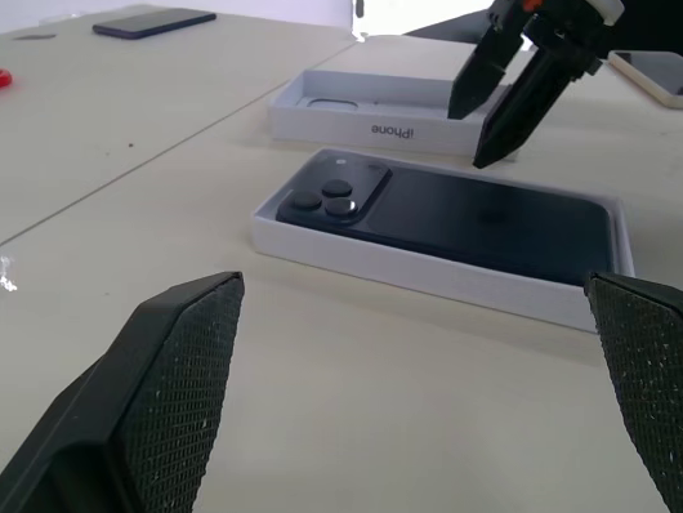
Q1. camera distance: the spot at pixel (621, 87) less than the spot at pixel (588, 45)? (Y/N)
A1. N

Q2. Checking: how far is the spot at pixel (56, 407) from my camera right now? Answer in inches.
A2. 2.5 in

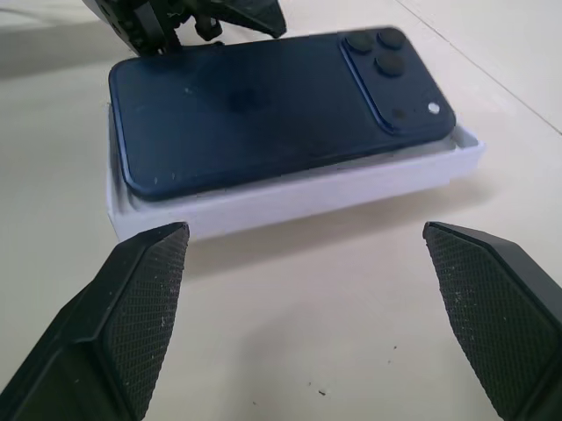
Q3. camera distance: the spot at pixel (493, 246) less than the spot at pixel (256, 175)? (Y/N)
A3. Y

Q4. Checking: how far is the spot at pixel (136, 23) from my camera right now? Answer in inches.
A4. 6.6 in

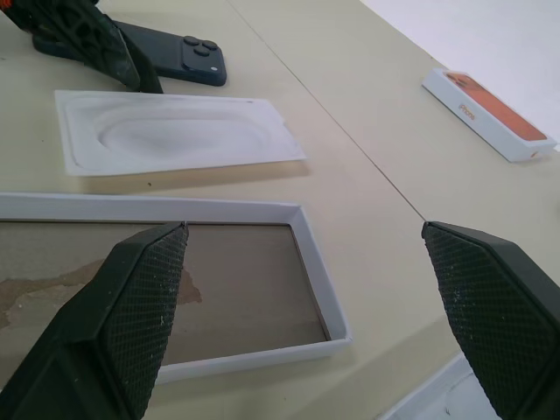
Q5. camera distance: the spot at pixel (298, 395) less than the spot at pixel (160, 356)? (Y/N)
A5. N

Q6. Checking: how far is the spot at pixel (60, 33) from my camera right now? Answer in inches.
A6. 9.3 in

